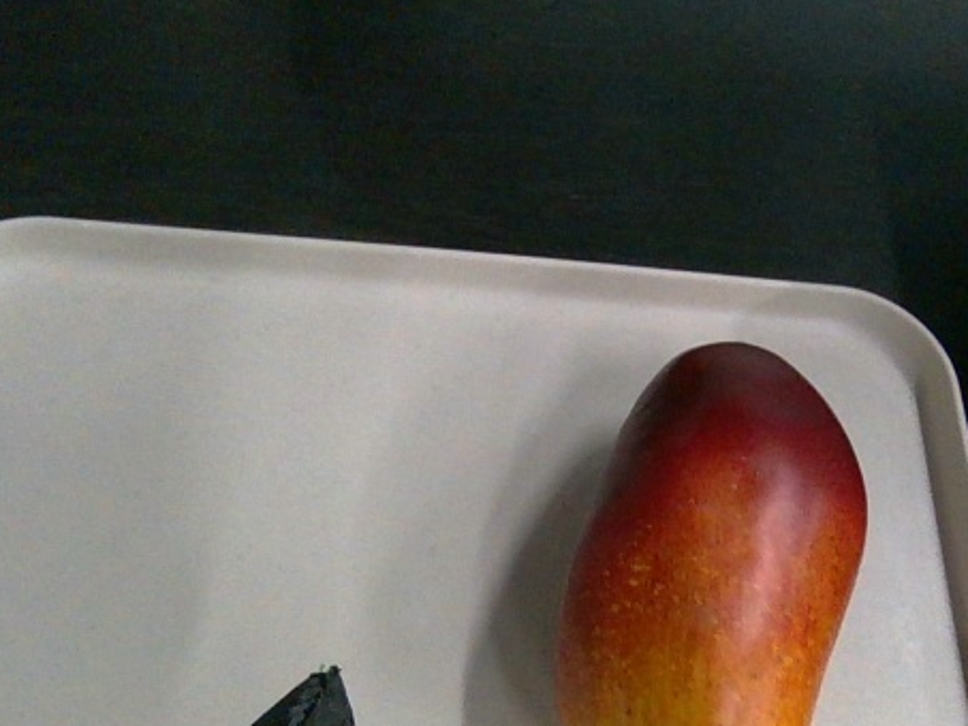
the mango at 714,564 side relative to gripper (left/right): right
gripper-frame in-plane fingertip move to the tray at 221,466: left 113 mm, then down 42 mm
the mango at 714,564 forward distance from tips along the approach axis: 64 mm
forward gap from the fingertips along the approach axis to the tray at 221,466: 127 mm
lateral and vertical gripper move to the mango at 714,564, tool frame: right 12 mm, then down 30 mm
